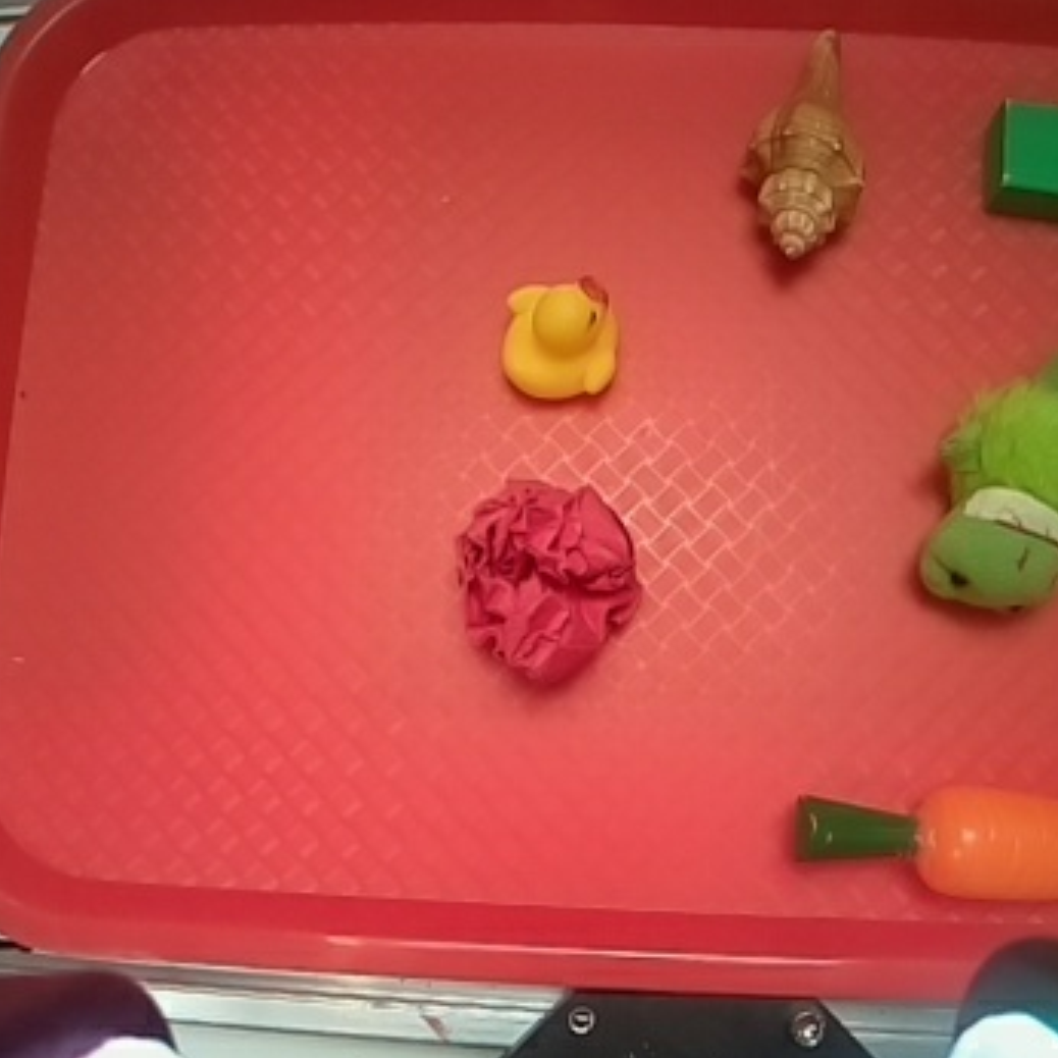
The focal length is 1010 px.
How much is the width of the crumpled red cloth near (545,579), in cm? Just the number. 5.0
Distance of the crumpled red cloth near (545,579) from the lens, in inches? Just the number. 10.0
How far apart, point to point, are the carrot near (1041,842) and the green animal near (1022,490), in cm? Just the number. 9.1
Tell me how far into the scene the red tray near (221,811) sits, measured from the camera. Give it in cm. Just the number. 28.1
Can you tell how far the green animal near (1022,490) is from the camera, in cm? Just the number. 25.5
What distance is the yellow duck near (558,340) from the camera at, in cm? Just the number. 27.0
